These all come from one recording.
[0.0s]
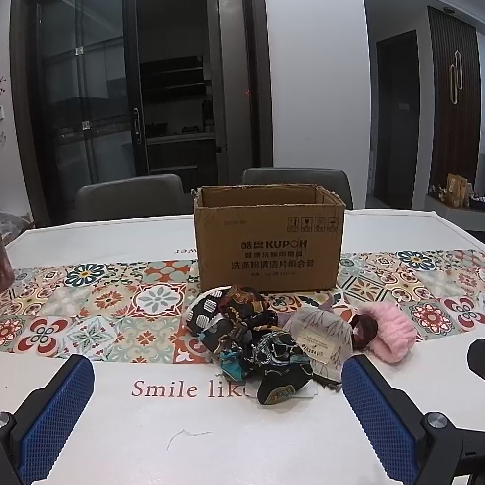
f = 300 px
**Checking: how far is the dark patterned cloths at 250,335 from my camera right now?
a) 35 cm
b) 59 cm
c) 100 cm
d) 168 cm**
a

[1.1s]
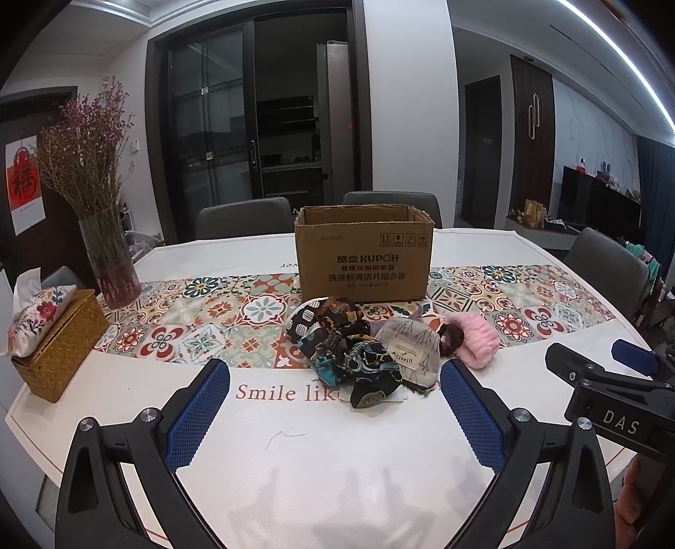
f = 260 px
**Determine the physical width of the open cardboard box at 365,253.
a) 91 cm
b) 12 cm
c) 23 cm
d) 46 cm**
c

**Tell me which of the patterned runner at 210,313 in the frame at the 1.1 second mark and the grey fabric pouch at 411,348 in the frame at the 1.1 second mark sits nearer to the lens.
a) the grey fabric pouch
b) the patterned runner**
a

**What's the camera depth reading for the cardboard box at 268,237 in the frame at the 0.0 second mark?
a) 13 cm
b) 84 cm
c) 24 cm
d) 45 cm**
d

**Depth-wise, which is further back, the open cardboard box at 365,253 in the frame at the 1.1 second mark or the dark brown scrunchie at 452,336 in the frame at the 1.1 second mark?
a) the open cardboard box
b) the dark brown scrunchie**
a

